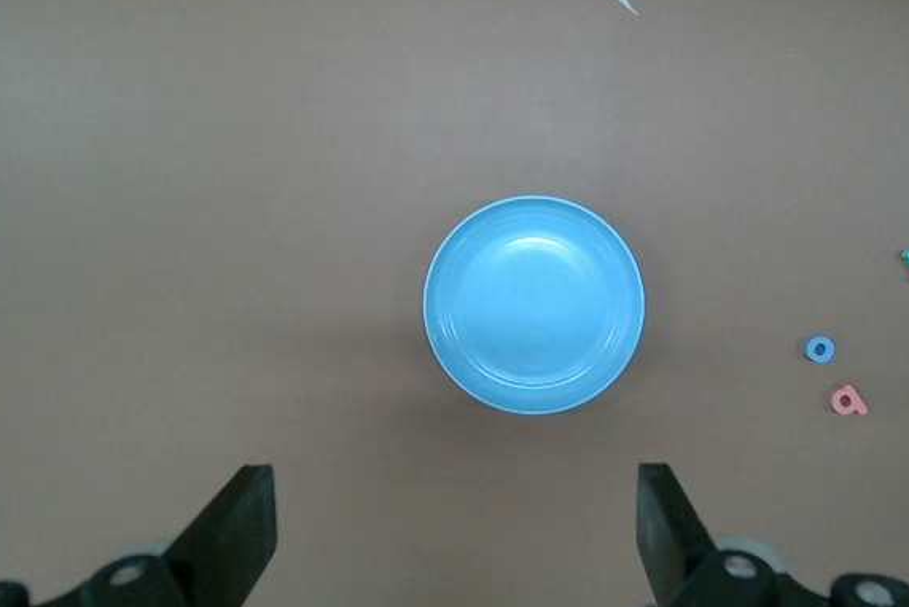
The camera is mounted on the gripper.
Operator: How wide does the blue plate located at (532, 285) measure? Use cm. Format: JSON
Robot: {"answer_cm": 19.5}
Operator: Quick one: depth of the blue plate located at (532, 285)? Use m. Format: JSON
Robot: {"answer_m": 0.567}
